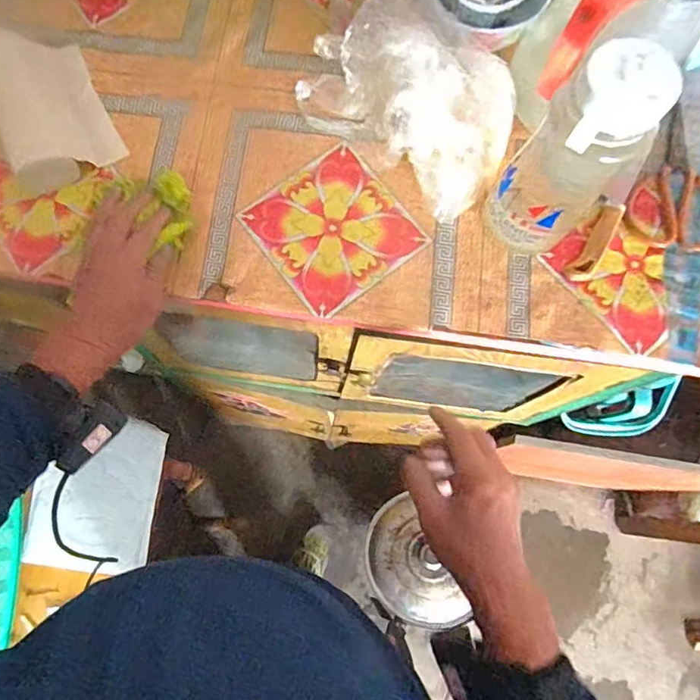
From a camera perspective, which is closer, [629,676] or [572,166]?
[572,166]

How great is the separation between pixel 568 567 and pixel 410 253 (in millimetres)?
1215

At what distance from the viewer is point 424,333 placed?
54.6cm

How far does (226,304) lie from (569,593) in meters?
1.317

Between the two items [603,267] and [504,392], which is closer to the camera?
[603,267]

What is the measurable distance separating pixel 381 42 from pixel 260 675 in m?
0.585

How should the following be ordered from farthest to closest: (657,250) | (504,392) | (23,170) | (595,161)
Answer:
1. (504,392)
2. (657,250)
3. (23,170)
4. (595,161)

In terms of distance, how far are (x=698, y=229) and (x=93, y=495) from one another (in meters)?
1.004

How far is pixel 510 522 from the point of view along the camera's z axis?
424mm

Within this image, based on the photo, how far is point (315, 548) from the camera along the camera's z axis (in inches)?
52.53

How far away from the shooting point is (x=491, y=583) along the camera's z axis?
0.400 meters

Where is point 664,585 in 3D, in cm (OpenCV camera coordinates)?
(81.1, 62.2, 139.2)

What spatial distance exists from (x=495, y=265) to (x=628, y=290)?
134 millimetres

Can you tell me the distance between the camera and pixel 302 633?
43.0 cm

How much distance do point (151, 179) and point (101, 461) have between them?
24.69 inches

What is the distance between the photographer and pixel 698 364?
54.8cm

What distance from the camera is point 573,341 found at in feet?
1.778

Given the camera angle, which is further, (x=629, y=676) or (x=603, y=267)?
(x=629, y=676)

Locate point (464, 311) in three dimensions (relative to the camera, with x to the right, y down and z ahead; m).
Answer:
(0.113, -0.036, 0.548)

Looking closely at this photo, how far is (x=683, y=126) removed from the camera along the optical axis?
61.6cm

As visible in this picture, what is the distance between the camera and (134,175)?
555 millimetres

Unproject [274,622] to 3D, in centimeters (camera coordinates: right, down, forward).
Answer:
(-6.6, 23.8, 42.5)

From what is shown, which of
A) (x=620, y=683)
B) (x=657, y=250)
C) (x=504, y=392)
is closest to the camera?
(x=657, y=250)
